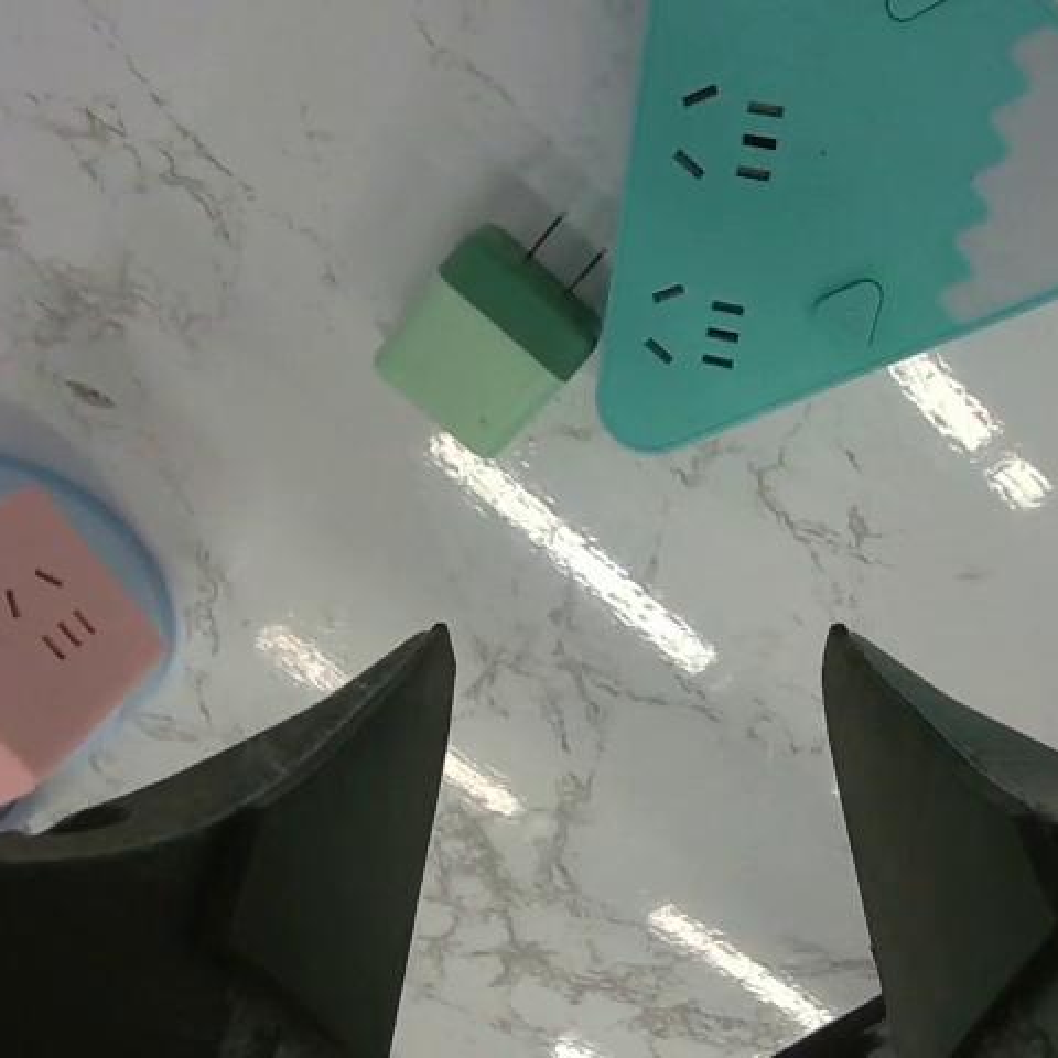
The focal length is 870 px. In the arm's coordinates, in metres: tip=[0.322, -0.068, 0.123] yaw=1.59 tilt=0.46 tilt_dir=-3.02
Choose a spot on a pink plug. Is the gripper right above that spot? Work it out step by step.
Pink plug: pixel (51, 644)
Going straight down, the gripper lands at: (660, 450)
Gap right in the image ≈ -0.151 m
Gap up in the image ≈ -0.031 m
Image right, in the arm's axes = (cos(yaw), sin(yaw)) = (cos(1.59), sin(1.59)) = (-0.019, 1.000)
Image up, in the arm's axes = (-sin(yaw), cos(yaw)) = (-1.000, -0.019)
Move = gap right × image right + gap up × image up = -0.151 × (-0.019, 1.000) + (-0.031) × (-1.000, -0.019) = (0.034, -0.150) m
New position = tip + move = (0.322, -0.068) + (0.034, -0.150) = (0.356, -0.218) m
Length of the move = √(0.034² + (-0.150)²) = 0.154 m
Lined up (within 0.02 m)? 0.154 ≥ 0.02, so no
